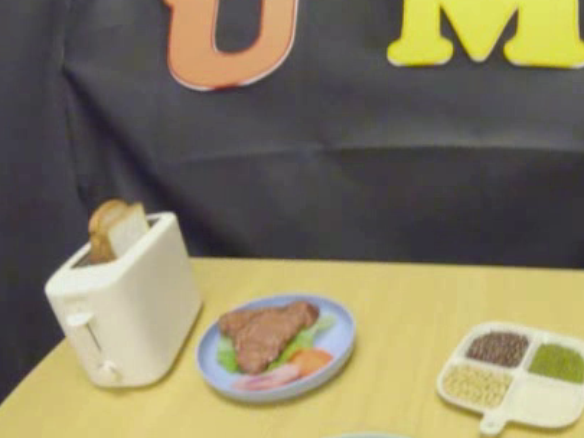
From the viewpoint of this shot, is pixel (449,323) under 100 cm away? Answer: yes
Check whether the distance from the camera to the white toaster at pixel (123,307) exceeds 110 cm. Answer: no
So which is further, pixel (548,64) or pixel (450,365)? Answer: pixel (548,64)
Pixel (450,365) to the white toaster at pixel (123,307), how far? (Unit: centimeters) Just the number. Answer: 37.4
